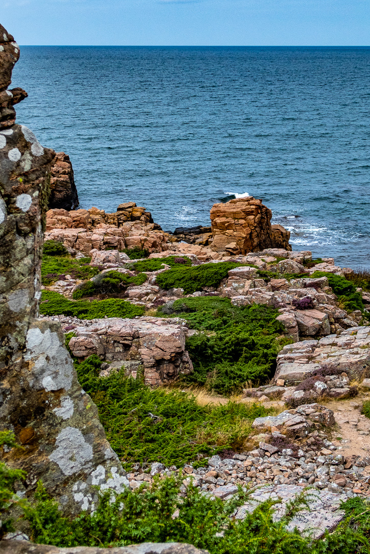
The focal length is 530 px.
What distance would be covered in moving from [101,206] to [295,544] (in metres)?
41.2

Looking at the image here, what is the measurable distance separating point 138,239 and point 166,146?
151 ft

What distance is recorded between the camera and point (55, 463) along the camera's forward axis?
593cm

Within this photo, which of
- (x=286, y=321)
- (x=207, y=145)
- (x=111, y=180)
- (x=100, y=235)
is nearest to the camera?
(x=286, y=321)

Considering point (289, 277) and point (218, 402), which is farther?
point (289, 277)

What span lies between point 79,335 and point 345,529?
335 inches

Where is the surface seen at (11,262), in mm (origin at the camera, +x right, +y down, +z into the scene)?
(-1963, -171, 5957)

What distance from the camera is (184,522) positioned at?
5.13 meters

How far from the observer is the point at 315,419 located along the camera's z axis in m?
10.9

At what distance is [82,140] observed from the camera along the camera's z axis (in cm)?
7491

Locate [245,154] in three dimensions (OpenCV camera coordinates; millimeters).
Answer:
(7625, -15538, 67586)

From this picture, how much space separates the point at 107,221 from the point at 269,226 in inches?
412

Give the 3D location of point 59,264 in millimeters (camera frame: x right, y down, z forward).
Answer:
(-5534, -550, 23207)

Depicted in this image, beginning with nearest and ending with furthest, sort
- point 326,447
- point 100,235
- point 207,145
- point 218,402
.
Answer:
point 326,447
point 218,402
point 100,235
point 207,145

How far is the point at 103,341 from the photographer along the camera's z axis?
45.4 feet

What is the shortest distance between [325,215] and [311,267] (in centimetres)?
2004

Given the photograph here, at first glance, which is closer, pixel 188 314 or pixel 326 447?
pixel 326 447

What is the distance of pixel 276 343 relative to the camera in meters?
15.4

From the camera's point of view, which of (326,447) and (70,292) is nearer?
(326,447)

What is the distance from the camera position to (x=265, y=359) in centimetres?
1478

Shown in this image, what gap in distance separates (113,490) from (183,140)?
74245 millimetres

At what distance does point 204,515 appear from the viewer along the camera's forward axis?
5317 mm

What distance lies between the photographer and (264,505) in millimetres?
5669
